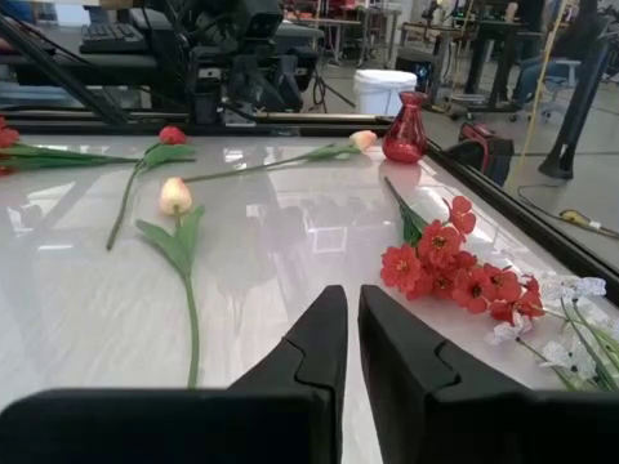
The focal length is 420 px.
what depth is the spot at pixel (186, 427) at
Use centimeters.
3.4

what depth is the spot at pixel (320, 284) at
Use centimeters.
36.4

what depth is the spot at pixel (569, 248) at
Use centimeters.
43.0

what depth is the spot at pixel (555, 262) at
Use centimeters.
42.5

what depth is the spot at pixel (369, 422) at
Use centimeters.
24.8

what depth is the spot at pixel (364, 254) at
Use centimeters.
41.2

